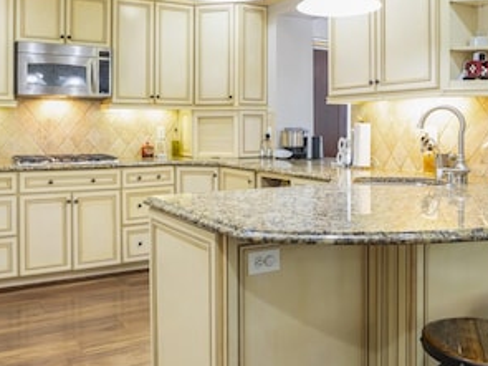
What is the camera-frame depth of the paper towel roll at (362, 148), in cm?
365.4
